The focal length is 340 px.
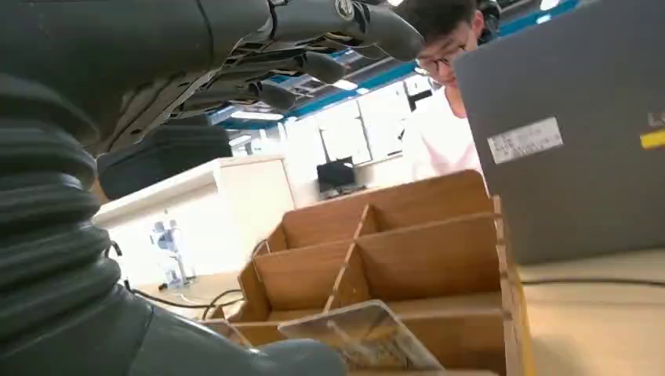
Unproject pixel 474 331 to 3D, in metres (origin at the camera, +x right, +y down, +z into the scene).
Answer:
(0.071, 0.073, 0.179)

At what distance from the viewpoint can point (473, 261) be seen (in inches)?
9.96

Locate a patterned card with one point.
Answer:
[368,337]

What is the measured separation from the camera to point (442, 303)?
0.26 metres

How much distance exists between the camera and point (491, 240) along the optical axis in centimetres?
24.4

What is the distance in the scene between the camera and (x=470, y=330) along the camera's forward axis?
179 mm

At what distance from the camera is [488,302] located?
9.58 inches

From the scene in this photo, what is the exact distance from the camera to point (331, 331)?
15.8 centimetres

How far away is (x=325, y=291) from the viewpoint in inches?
11.75

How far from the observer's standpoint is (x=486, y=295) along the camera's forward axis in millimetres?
252

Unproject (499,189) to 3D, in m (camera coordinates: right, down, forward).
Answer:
(0.192, -0.005, 0.406)
